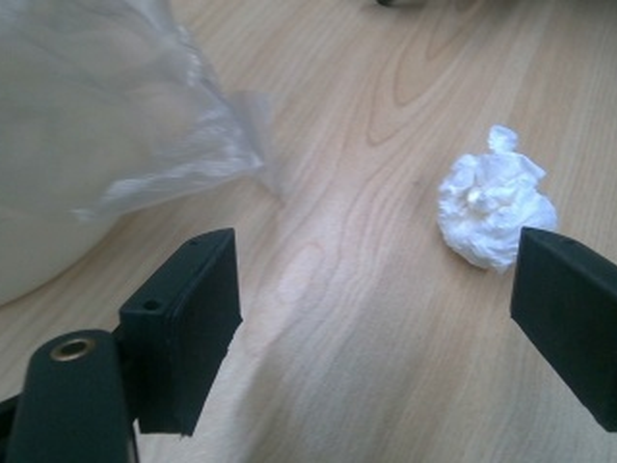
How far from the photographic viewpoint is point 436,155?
172 millimetres

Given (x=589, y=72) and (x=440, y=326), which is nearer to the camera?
(x=440, y=326)

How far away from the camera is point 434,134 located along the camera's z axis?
0.586 feet

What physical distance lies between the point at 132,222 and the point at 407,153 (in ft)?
0.36

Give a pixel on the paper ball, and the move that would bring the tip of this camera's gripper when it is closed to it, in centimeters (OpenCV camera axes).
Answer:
(492,209), offset (4.1, -1.3, 1.7)

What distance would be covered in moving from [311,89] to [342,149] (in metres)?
0.04

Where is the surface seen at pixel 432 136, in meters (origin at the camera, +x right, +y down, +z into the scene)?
(0.054, -0.041, 0.178)

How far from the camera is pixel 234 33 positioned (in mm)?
217

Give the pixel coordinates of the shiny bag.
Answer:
(118, 116)

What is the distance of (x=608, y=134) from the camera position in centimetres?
17.9

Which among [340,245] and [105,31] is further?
[340,245]

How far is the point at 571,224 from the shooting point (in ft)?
0.51

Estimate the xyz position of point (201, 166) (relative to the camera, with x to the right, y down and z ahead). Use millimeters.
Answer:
(-29, -18, 115)

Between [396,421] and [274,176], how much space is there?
0.322ft

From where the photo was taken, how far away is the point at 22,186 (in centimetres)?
9.2

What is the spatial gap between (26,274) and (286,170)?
0.308 ft

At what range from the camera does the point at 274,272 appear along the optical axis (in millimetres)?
145

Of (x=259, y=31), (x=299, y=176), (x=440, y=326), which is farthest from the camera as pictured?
(x=259, y=31)

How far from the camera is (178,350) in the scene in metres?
0.07
